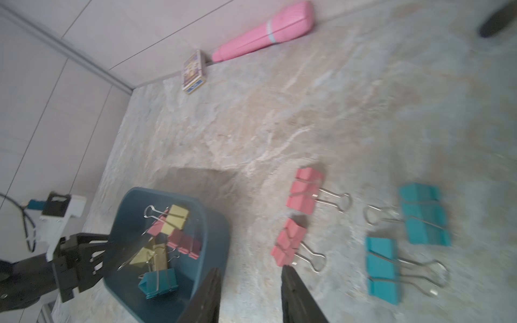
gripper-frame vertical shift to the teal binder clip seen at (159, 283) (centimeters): 18.5 down
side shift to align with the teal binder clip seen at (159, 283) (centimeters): 14.5 to the left
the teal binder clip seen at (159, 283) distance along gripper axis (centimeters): 11.7
